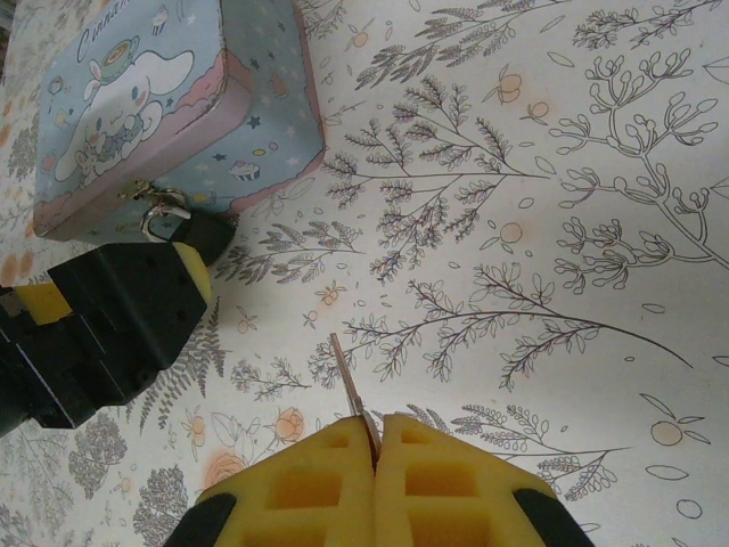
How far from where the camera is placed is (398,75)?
23.4 centimetres

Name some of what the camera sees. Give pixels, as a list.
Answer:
- key (354,393)

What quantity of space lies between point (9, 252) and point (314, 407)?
0.442 meters

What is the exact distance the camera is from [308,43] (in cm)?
27.6

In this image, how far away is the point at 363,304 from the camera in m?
0.219

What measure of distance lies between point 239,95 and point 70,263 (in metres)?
0.099

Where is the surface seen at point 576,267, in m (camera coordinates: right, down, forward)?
(0.081, -0.002, 0.170)

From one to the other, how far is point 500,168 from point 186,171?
15.7 centimetres

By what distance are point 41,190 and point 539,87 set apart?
0.946 feet

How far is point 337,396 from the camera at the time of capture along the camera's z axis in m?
0.218

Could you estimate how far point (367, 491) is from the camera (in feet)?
0.209

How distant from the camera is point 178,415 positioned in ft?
0.911

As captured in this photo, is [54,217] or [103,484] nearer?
[54,217]

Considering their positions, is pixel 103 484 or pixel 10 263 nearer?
pixel 103 484

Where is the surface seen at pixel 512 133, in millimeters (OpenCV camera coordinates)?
(63, -61, 195)

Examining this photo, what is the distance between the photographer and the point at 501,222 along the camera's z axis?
7.47 inches

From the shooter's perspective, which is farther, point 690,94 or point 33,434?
point 33,434

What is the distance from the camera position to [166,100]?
0.212 m
